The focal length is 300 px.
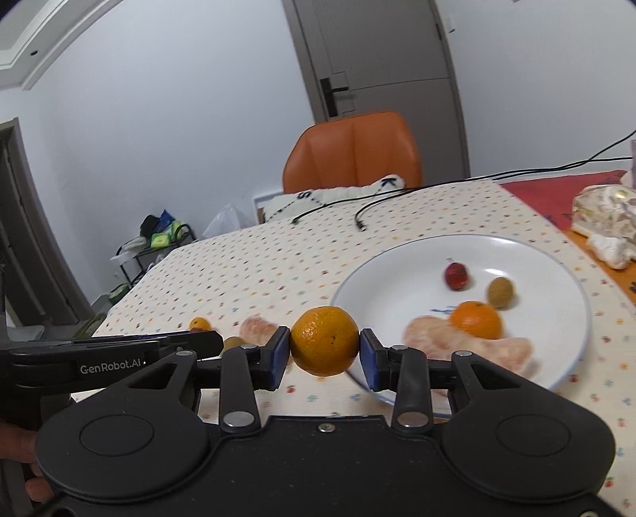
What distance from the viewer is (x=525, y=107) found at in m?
0.869

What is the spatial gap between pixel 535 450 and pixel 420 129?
182.6cm

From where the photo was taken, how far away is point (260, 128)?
63.81 inches

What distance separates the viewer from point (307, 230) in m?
0.510

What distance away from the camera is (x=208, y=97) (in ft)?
4.975

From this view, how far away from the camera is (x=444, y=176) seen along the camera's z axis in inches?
67.47

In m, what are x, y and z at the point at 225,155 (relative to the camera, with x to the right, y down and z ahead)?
(-0.635, -0.672, 1.699)

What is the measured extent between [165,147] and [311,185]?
4.338 ft

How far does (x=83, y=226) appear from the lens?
1.923 metres

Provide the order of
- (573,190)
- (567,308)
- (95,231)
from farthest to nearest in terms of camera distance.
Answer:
(95,231) → (573,190) → (567,308)

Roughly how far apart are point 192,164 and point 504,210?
184.1 centimetres

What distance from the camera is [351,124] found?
93.9 cm

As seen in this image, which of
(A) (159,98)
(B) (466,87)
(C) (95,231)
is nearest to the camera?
(B) (466,87)

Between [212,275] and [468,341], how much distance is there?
1.278 ft

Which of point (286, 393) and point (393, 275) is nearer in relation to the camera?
point (286, 393)

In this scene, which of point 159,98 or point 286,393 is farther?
point 159,98

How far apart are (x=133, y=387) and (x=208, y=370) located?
0.026 m

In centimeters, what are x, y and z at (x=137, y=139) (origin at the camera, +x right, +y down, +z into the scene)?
(-130.8, -85.0, 162.0)

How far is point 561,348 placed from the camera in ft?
0.476

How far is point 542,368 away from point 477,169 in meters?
1.710

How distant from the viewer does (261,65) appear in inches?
56.44

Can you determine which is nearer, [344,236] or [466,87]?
[344,236]

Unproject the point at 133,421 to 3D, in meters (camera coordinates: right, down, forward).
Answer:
(-0.042, 0.034, 0.047)
